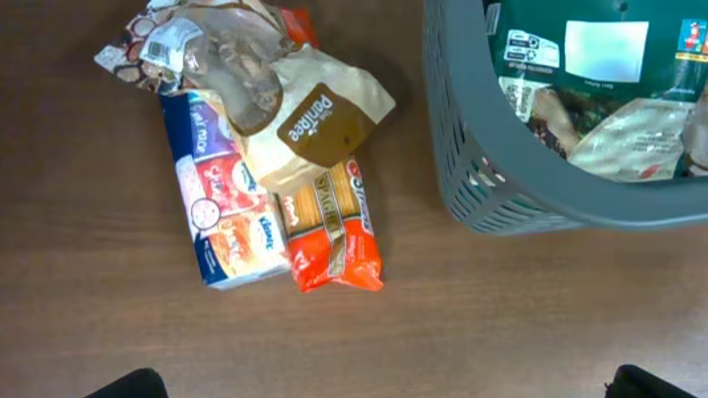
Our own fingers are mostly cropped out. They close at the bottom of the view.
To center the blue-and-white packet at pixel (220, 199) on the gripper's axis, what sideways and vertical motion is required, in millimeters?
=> Left 155 mm, down 59 mm
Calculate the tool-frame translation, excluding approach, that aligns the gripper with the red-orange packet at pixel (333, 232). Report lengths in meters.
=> Left 0.061 m, down 0.092 m
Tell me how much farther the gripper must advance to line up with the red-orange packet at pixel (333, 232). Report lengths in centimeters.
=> About 27.9 cm
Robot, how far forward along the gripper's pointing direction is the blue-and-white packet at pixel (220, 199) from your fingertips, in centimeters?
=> About 27.6 cm
